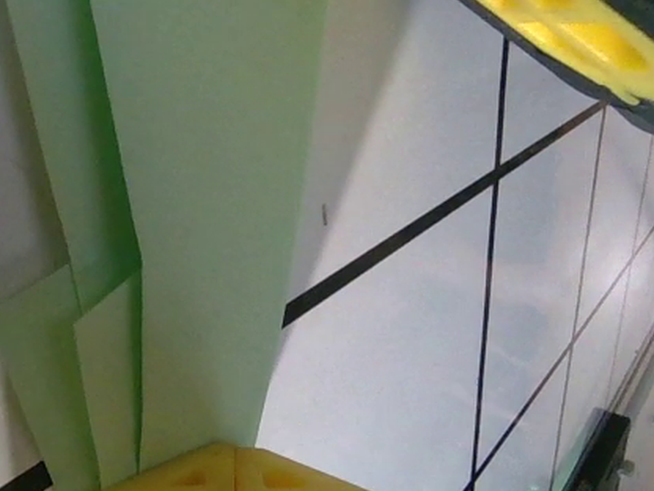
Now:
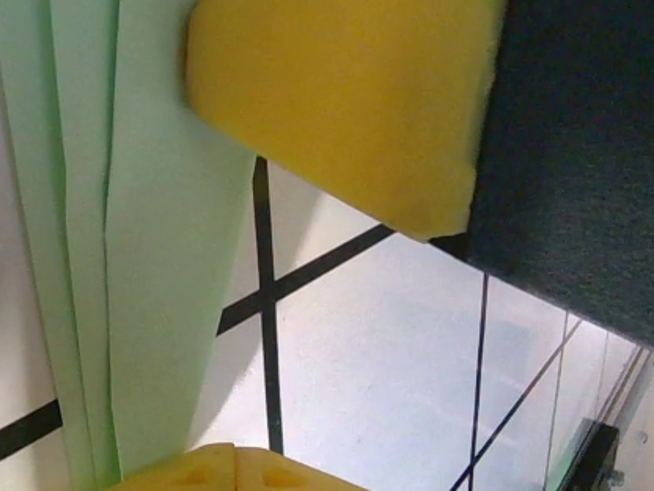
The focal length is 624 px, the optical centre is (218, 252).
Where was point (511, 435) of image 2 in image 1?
[522, 432]
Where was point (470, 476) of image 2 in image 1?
[478, 477]
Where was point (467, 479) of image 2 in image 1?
[475, 480]
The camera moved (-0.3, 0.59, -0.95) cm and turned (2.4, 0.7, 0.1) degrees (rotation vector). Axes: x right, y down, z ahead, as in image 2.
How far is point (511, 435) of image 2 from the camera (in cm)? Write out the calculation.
Match in image 1: (522, 432)
Lens distortion: small
Corrected for the turn = (522, 432) rotated by (-2.4, -0.7, -0.1) degrees = (517, 459)
Parallax in y = 459 − 435 = 24 px
Pixels from centre = 459 − 252 = 207 px
Depth = (focal length × move down − pixels from centre × move ahead) / parallax = (624 × 0.59 − 207 × (-0.95)) / 24 = (368.16 − (-196.65)) / 24 = 564.81 / 24 = 23.5 cm
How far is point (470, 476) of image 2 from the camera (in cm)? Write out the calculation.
Match in image 1: (478, 477)
Lens distortion: small
Corrected for the turn = (478, 477) rotated by (-2.4, -0.7, -0.1) degrees = (474, 505)
Parallax in y = 505 − 476 = 29 px
Pixels from centre = 505 − 252 = 253 px
Depth = (focal length × move down − pixels from centre × move ahead) / parallax = (624 × 0.59 − 253 × (-0.95)) / 29 = (368.16 − (-240.35)) / 29 = 608.51 / 29 = 21.0 cm
